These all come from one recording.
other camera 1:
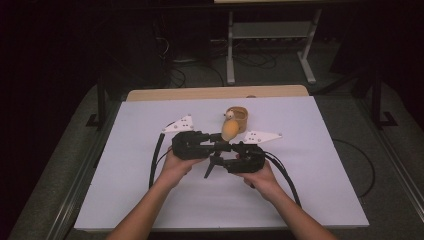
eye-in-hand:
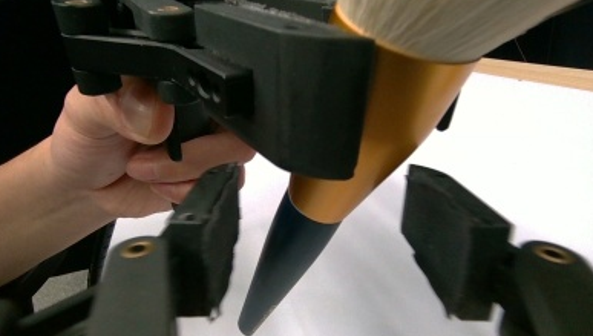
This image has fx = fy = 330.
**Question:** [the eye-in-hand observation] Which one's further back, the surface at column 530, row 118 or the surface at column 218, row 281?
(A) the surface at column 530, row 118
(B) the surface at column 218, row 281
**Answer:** A

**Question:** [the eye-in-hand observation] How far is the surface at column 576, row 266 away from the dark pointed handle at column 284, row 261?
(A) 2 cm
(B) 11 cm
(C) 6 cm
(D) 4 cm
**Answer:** C

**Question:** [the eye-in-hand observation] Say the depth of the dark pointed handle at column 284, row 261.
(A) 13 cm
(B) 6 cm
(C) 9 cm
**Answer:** C

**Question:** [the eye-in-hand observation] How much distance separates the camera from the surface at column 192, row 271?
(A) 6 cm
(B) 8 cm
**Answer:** B

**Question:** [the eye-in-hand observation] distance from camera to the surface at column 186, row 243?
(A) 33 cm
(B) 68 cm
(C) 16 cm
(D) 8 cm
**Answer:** D

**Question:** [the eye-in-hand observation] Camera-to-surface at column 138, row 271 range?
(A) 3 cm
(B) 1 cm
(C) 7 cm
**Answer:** C

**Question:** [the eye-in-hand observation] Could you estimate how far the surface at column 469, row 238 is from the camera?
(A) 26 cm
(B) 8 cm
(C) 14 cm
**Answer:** B

